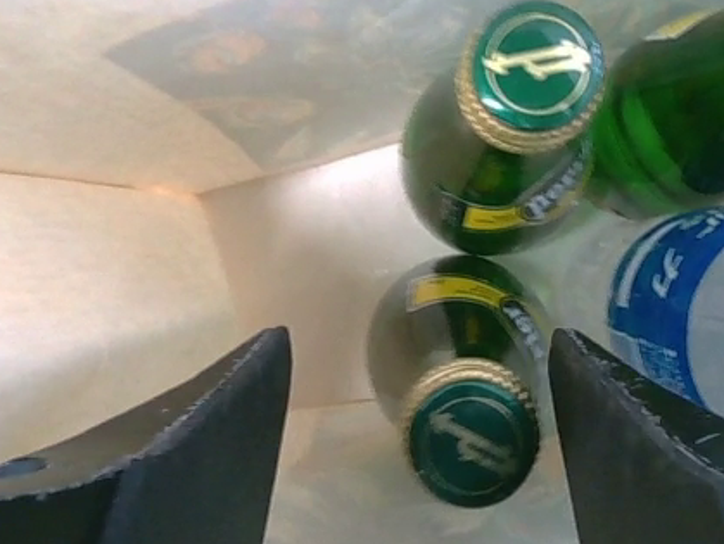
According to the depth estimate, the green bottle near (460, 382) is 128 mm from the camera.
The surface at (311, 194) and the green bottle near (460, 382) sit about 198 mm from each other.
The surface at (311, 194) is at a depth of 313 mm.
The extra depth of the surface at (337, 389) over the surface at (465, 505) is 185 mm.
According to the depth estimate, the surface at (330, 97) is 239 mm from the camera.
